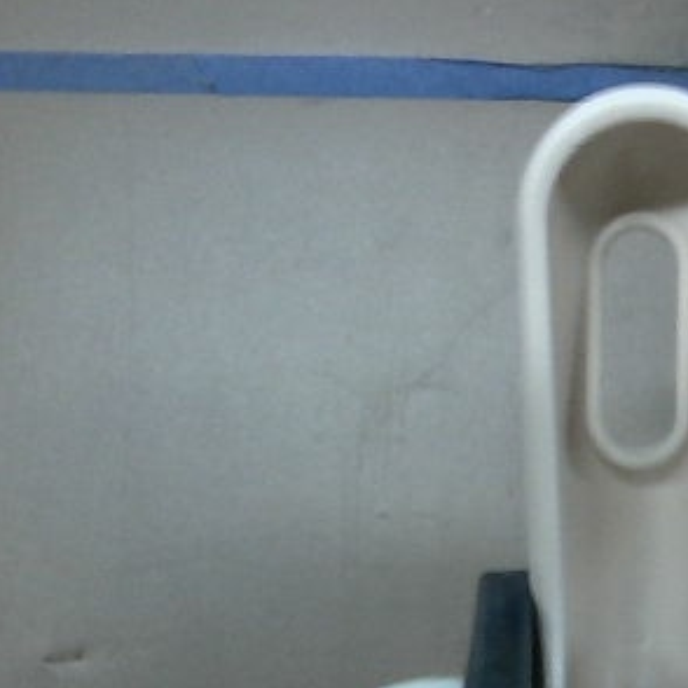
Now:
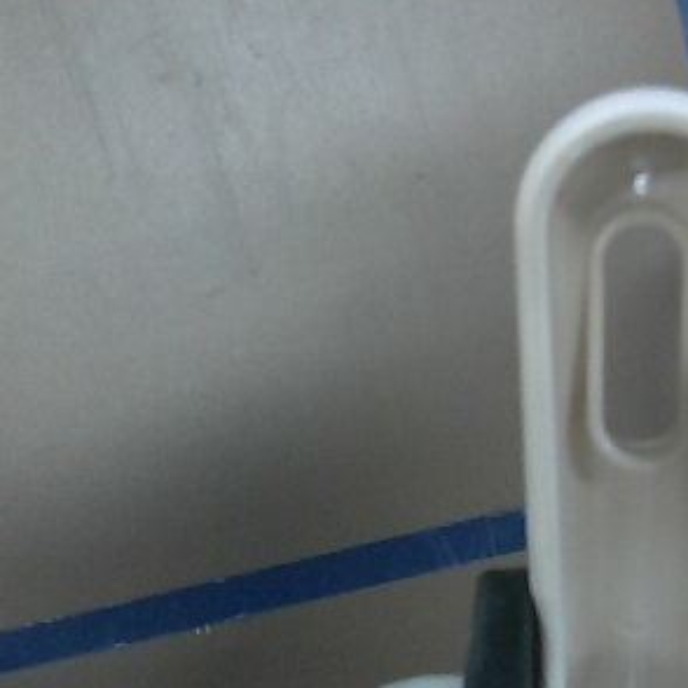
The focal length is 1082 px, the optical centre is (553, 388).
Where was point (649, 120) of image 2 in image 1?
moved
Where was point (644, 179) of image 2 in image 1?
moved
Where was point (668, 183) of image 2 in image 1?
moved
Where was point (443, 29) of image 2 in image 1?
out of view
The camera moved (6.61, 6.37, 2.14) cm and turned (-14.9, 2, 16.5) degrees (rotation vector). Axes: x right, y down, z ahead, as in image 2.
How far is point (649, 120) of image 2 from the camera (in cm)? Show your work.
Same point in image 1: it moved, so can't triangulate
Depth by eye ≈ 13.2 cm
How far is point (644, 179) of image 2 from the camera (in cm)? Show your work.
Same point in image 1: it moved, so can't triangulate
Depth by eye ≈ 14.5 cm
